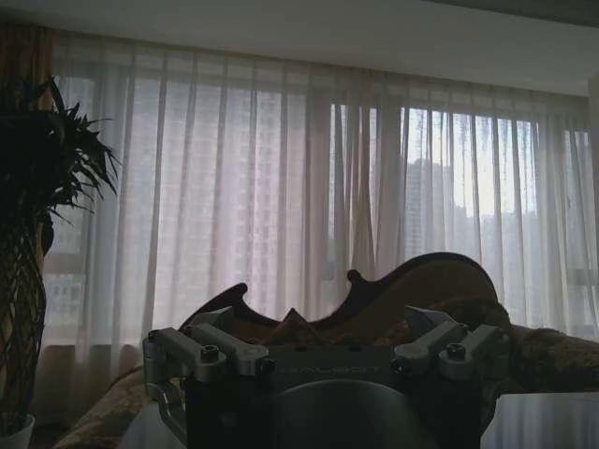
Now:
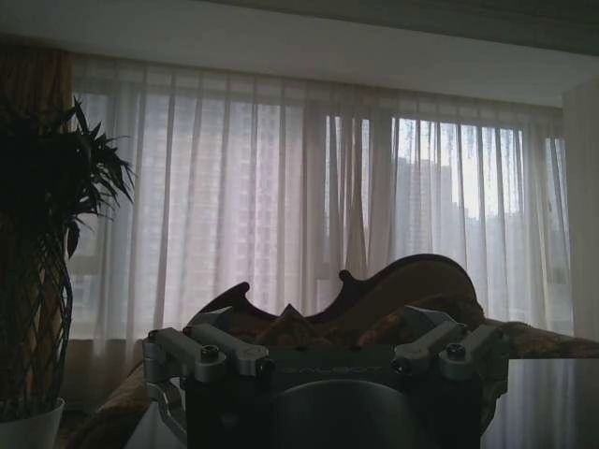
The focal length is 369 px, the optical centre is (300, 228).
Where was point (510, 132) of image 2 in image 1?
[527, 123]
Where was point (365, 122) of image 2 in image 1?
[373, 110]
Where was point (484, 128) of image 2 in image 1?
[499, 118]
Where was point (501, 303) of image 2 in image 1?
[519, 306]
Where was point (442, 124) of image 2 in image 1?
[455, 114]
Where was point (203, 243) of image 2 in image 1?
[197, 240]
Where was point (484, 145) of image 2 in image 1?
[499, 136]
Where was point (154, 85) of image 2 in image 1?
[144, 69]
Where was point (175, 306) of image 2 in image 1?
[167, 308]
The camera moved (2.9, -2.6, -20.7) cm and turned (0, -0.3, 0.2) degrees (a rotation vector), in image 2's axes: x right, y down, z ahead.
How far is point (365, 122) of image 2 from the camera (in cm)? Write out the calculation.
Same point in image 1: (373, 110)
Lens distortion: small
Without the rotation = (373, 110) rotated by (0, 0.3, -0.2) degrees = (375, 110)
Parallax in y = 110 - 122 = -12 px
Pixels from centre = 110 - 228 = -118 px
Depth = (focal length · move down - pixels from centre · move ahead) / parallax = (369 · (-2.6) - (-118) · (-20.7)) / (-12) = (-959.4 - 2442.6) / (-12) = -3402 / (-12) = 283.5 cm
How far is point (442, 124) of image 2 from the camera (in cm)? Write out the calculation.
Same point in image 1: (455, 114)
Lens distortion: small
Without the rotation = (455, 114) rotated by (0, 0.3, -0.2) degrees = (457, 113)
Parallax in x = 457 - 442 = 15 px
Pixels from centre = 457 - 300 = 157 px
Depth = (focal length · move right - pixels from centre · move ahead) / parallax = (369 · 2.9 - 157 · (-20.7)) / 15 = (1070.1 - (-3249.9)) / 15 = 4320 / 15 = 288.0 cm
